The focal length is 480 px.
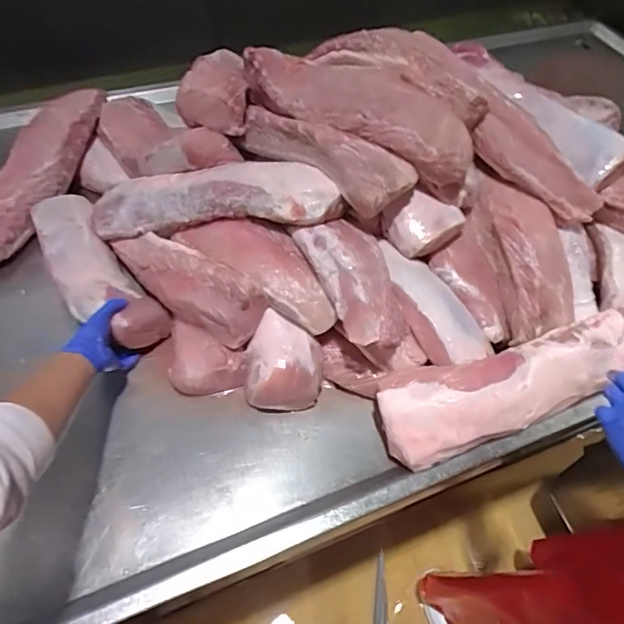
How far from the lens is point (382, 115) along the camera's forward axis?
77.6cm

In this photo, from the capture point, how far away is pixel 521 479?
148.3 cm

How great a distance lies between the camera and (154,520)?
2.238 ft

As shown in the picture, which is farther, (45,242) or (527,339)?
(45,242)

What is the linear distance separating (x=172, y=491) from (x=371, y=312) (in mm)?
392

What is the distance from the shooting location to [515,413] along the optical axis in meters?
0.699

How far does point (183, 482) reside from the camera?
0.717m

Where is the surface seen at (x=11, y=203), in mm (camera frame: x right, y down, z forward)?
(-598, -216, 962)

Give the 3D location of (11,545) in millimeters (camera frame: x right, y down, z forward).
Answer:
(-409, 318, 657)

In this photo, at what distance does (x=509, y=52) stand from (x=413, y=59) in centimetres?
85.3

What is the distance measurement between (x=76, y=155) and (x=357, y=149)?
636 mm

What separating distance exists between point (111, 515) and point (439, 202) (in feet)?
2.309

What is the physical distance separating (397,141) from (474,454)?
0.496m

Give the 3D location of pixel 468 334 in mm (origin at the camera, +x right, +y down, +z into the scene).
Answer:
(245, 36, 760)

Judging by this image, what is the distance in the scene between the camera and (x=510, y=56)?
1.475 m

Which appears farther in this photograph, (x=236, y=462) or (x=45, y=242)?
(x=45, y=242)

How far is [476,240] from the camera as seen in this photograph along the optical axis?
85.8 centimetres

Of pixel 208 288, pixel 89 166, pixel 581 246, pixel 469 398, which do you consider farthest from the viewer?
pixel 89 166

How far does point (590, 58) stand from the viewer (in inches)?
54.97

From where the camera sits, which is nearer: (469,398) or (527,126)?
(469,398)

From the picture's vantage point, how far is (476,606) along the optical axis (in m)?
0.989

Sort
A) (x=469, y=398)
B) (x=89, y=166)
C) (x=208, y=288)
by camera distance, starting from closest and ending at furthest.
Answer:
(x=469, y=398) < (x=208, y=288) < (x=89, y=166)

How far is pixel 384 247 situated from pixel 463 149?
0.196 metres
